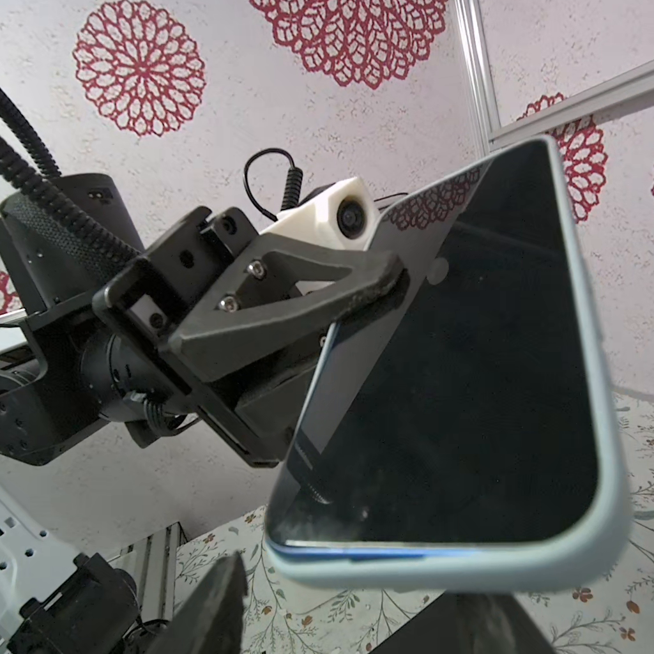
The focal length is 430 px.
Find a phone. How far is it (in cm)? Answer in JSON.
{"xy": [453, 478], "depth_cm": 7.3}
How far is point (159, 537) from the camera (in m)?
0.697
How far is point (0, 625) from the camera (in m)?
0.351
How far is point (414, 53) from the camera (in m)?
0.759
